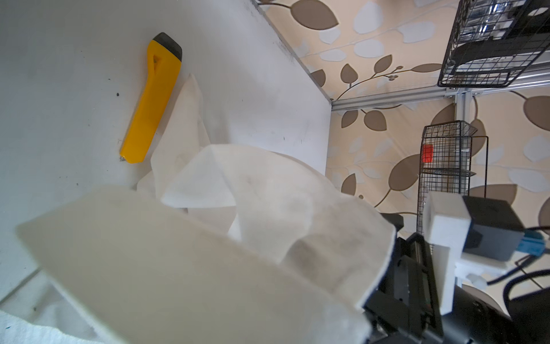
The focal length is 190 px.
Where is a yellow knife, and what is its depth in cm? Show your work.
Location: (152, 98)
Edges: (135, 163), (169, 37)
Size in pixels = √((169 − 135)² + (163 − 37)²) = 131 px
True size ≈ 15.5 cm
Distance from the camera = focal length × true size ÷ size in pixels = 190 × 15.5 ÷ 131 = 22.5 cm
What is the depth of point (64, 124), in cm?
18.4
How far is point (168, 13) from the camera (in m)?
0.256
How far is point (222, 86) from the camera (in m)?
0.331
